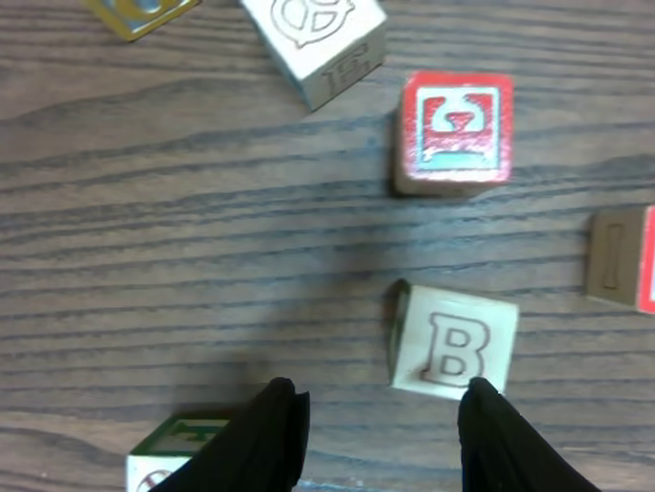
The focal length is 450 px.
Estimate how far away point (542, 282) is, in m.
0.151
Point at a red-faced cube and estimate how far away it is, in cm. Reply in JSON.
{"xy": [456, 107], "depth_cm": 12.1}
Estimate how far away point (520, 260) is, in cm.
15.1
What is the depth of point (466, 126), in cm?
12.0
